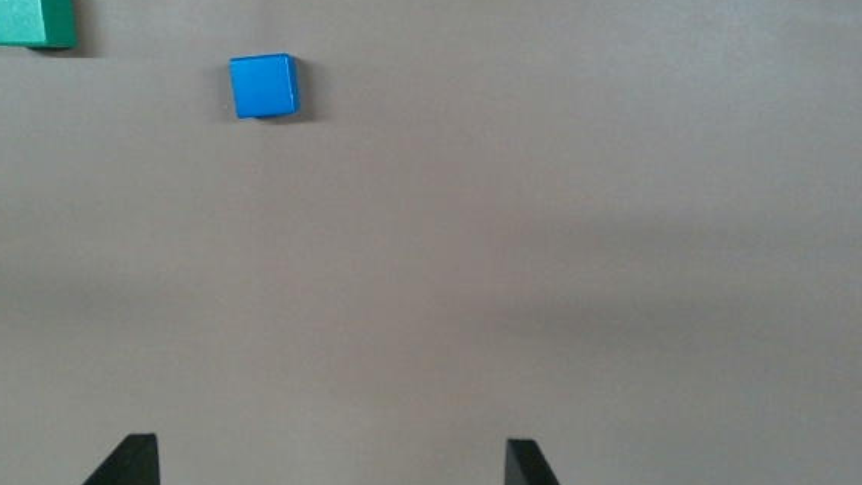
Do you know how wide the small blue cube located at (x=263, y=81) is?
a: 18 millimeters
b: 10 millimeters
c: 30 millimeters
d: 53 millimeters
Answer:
d
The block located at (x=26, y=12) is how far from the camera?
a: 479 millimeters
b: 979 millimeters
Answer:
a
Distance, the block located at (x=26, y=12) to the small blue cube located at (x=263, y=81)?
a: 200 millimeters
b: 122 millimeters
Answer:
a
